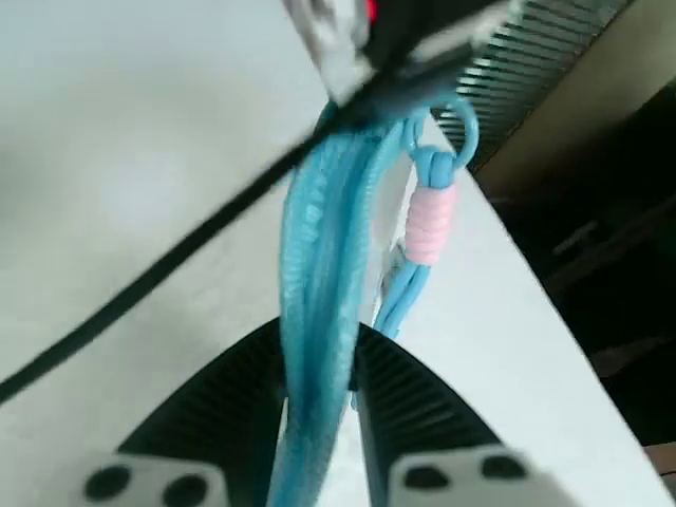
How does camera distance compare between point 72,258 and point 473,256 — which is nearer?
point 72,258

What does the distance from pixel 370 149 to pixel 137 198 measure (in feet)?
0.836

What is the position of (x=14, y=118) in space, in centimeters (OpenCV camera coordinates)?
(-23.0, -9.2, 32.6)

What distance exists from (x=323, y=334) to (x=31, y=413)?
20.3 centimetres

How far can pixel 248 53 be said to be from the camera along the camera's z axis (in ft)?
1.608

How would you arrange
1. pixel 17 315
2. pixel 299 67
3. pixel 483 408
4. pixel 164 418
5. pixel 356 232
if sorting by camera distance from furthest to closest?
pixel 299 67 → pixel 483 408 → pixel 17 315 → pixel 356 232 → pixel 164 418

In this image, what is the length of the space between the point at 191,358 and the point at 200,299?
0.135 ft

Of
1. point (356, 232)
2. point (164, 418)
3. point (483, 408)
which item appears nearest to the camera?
point (164, 418)

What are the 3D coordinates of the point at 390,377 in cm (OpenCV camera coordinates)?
(0.9, 2.8, 10.6)

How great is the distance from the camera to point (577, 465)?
0.382 m

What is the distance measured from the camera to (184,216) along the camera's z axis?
1.125ft

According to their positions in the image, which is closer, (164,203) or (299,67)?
(164,203)

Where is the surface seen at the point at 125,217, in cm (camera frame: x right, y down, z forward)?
(-15.1, -2.5, 32.2)

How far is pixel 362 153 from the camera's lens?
0.426 feet

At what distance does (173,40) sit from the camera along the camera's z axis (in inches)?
17.66

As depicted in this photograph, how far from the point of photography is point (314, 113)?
48.3cm

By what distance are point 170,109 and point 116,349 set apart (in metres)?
0.213

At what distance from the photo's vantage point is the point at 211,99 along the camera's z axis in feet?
1.394

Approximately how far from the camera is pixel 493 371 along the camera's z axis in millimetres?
396

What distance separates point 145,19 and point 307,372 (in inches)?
17.65

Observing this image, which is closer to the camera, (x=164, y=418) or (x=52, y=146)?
(x=164, y=418)

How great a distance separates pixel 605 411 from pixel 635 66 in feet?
3.320

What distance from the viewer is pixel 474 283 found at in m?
0.446
